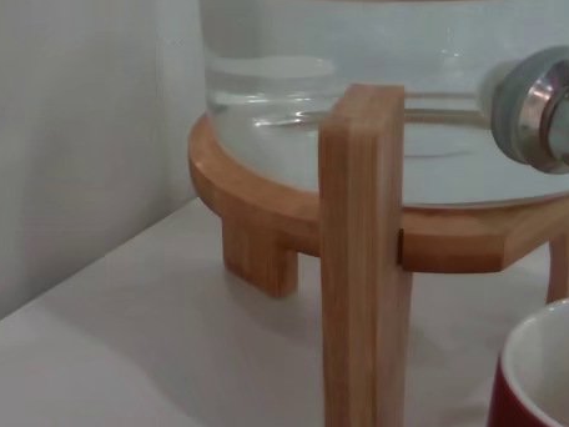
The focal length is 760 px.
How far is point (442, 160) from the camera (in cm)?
22.0
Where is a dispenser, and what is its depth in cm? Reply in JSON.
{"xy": [384, 45], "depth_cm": 21.1}
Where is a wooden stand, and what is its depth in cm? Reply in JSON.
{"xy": [362, 271], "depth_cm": 19.0}
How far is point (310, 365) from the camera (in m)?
0.315
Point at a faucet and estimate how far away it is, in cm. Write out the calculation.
Position in the image: (540, 107)
Endpoints: (536, 53), (536, 169)
Size in the image = 169 - 53 = 116 px
Physical size: about 3.0 cm
Depth = focal length * physical size / size in the image = 760 * 3.0 / 116 = 19.7 cm
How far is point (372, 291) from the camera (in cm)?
19.3
